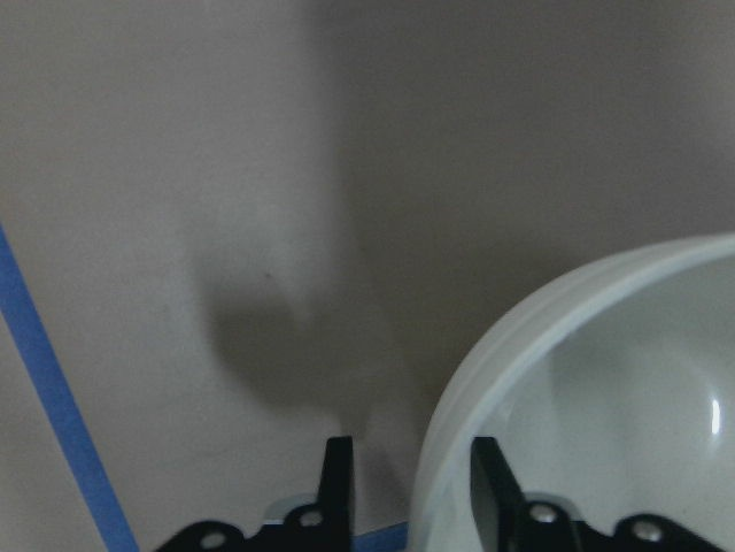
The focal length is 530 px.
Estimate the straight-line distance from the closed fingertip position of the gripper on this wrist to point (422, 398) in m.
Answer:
0.025

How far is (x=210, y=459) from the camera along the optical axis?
0.575 ft

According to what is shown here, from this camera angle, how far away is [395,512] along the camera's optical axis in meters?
0.185

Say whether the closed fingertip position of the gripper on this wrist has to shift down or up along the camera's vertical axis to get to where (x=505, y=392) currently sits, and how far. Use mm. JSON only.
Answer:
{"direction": "up", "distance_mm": 20}

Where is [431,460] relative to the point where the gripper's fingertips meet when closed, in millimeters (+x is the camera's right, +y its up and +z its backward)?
(6, 1, -4)

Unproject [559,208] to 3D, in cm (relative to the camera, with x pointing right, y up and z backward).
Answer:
(6.0, 2.2, -16.9)

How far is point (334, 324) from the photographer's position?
170mm

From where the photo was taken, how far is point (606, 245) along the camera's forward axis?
17.3 cm

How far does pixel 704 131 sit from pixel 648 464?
114mm

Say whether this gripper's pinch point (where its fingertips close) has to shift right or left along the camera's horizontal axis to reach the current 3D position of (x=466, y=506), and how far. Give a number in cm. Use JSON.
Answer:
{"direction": "right", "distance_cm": 2.0}

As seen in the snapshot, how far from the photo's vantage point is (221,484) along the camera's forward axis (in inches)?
6.98

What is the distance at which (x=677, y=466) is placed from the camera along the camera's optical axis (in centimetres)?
18.7

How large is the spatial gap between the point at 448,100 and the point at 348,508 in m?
0.115

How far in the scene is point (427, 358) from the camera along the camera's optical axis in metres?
0.175

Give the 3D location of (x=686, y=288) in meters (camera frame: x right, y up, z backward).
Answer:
(0.101, -0.003, -0.170)

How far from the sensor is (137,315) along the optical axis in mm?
164

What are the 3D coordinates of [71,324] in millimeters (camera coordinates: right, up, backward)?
(-91, -14, -162)

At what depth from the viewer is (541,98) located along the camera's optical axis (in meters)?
0.161

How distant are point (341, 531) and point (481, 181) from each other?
4.20 inches

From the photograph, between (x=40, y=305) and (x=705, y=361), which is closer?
(x=40, y=305)

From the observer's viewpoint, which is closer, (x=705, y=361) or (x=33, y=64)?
(x=33, y=64)

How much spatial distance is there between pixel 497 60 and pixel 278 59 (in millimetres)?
64

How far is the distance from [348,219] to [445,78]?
50mm

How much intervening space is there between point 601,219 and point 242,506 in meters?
0.151
